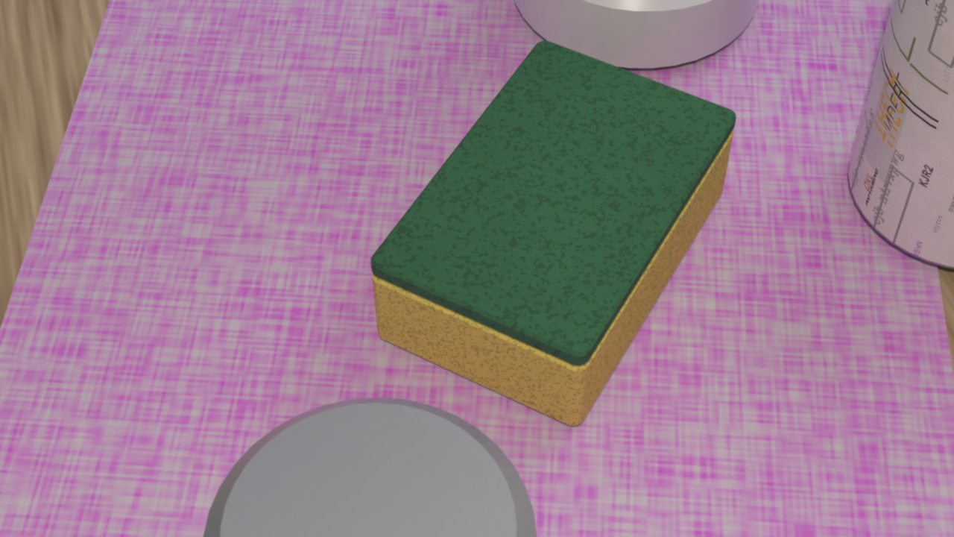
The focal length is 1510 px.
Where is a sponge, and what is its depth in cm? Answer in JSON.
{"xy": [552, 230], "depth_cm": 45.0}
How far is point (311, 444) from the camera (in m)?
0.306
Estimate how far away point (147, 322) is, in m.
0.478
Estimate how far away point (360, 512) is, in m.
0.296
